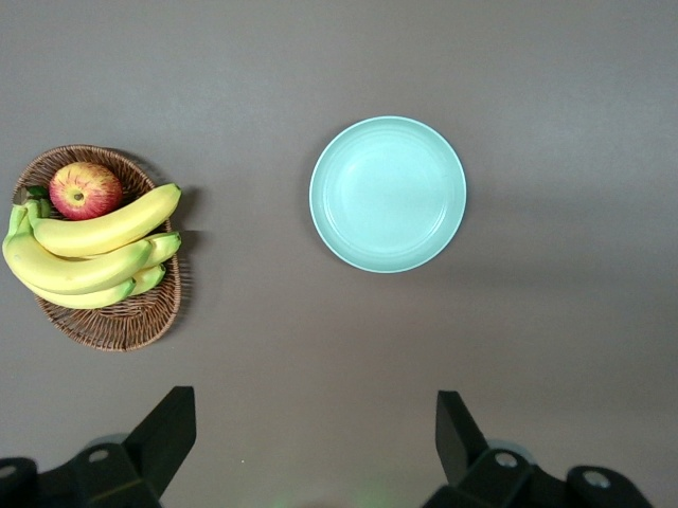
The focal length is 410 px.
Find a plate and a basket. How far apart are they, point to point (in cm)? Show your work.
Plate: at (387, 195), depth ≈ 53.8 cm
Basket: at (132, 323), depth ≈ 58.3 cm
Gap across the image ≈ 39.8 cm
Depth gap = 58.3 - 53.8 = 4.5 cm
Total distance = √(gap across the image² + depth gap²) = √(39.8² + 4.5²) = 40.1 cm
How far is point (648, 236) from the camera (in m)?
0.55
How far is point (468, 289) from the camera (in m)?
0.57
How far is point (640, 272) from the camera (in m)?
0.56
